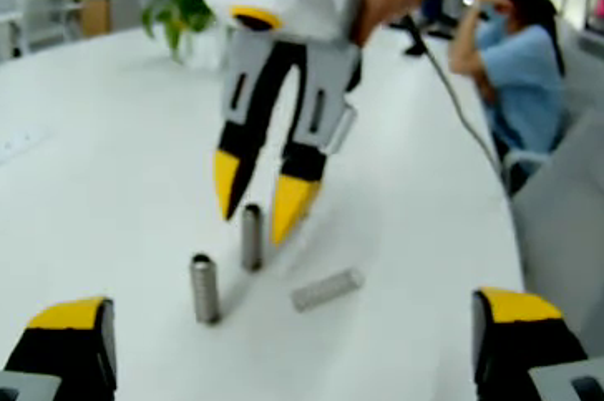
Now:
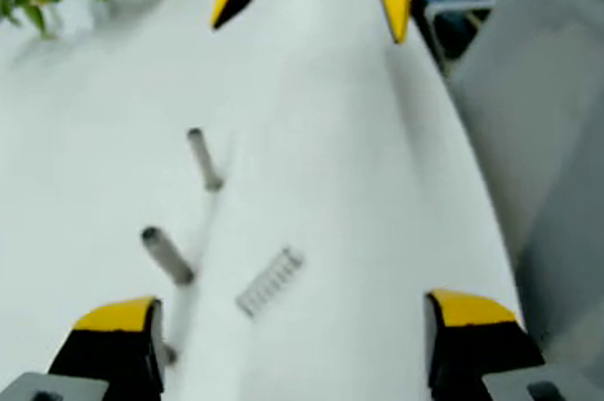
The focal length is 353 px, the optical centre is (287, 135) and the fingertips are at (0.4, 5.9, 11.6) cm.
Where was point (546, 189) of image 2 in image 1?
[586, 312]
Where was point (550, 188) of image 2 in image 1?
[590, 311]
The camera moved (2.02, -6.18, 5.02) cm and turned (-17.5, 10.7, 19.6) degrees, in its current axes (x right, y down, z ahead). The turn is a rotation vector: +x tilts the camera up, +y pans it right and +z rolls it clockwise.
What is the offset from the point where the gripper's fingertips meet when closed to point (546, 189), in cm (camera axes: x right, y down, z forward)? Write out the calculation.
Same point in image 1: (586, 312)
Lens distortion: too large to triangulate
Depth: about 21.4 cm
Right of the camera: about 19.8 cm
Down from the camera: about 4.1 cm
From the fingertips = (right, down, depth) - fingertips = (19.8, 4.1, 21.4) - (0.4, 5.9, 11.6) = (19.4, -1.8, 9.8) cm
Would closing now pinch that exact spot? no
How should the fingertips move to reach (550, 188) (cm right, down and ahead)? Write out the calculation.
Same point in image 1: (590, 311)
Lens distortion: too large to triangulate
Depth: about 21.2 cm
Right of the camera: about 20.0 cm
Down from the camera: about 4.0 cm
From the fingertips = (right, down, depth) - fingertips = (20.0, 4.0, 21.2) - (0.4, 5.9, 11.6) = (19.6, -1.9, 9.6) cm
Would closing now pinch that exact spot? no
